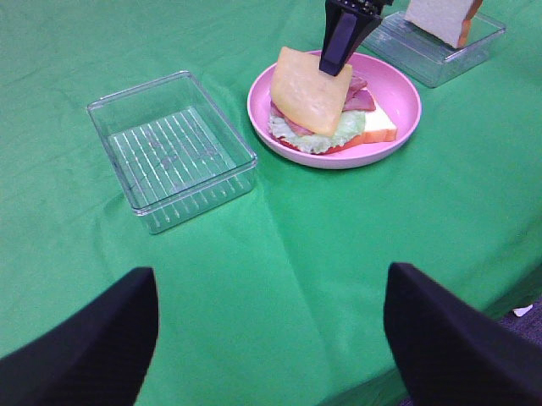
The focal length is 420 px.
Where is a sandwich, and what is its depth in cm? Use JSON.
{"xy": [323, 113], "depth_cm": 47.5}
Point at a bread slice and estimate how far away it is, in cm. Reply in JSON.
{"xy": [446, 19], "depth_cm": 61.3}
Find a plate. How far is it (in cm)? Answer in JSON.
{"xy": [394, 90], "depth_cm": 54.1}
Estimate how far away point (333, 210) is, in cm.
44.1
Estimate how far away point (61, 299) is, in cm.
38.6
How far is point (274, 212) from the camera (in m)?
0.441
